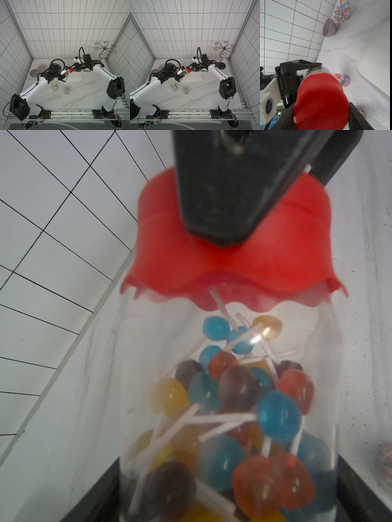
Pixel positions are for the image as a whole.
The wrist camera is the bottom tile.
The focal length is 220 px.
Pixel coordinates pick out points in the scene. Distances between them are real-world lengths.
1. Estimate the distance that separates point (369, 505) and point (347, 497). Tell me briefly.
It's about 0.6 cm.
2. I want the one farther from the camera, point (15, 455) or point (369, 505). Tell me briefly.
My answer is point (15, 455).
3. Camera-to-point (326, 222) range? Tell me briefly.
Roughly 6.9 cm from the viewpoint.
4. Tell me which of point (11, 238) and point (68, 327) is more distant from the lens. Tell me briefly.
Point (68, 327) is further away.
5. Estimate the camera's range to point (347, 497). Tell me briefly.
The depth is 6.1 cm.
